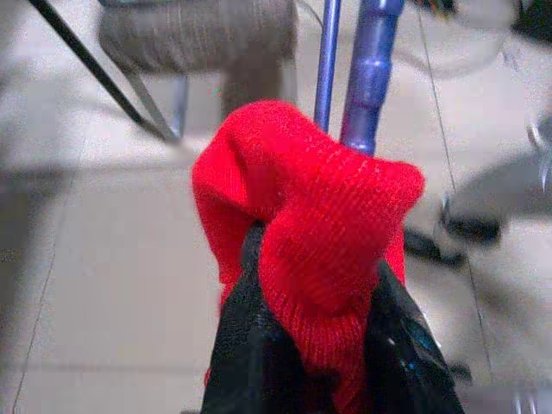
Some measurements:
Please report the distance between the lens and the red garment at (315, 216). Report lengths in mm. 54 mm
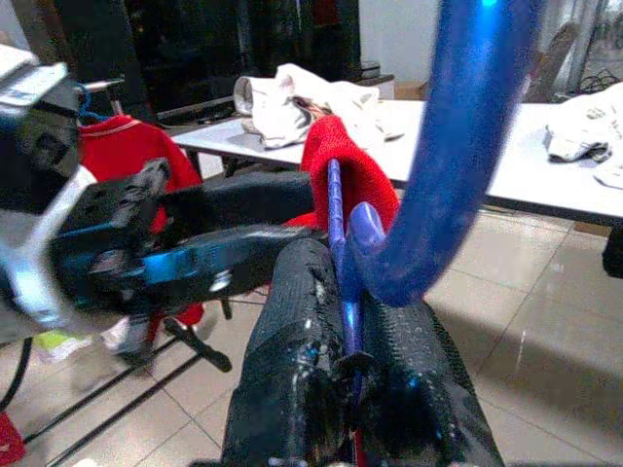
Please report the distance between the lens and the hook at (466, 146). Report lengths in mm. 44 mm
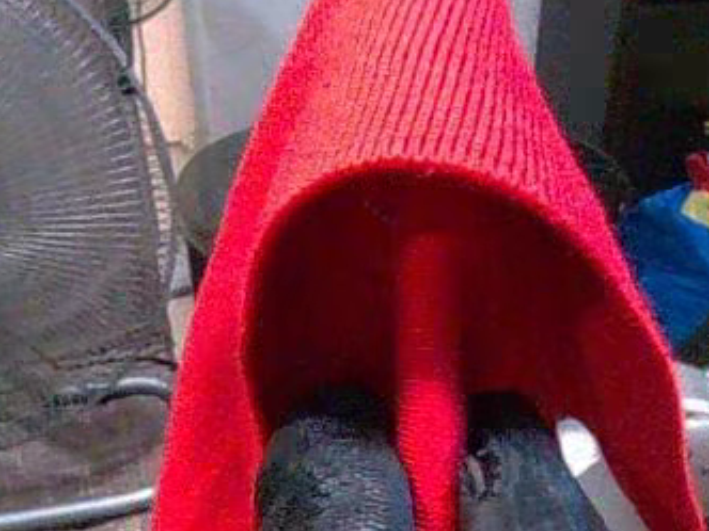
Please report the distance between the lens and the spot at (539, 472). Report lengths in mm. 71 mm
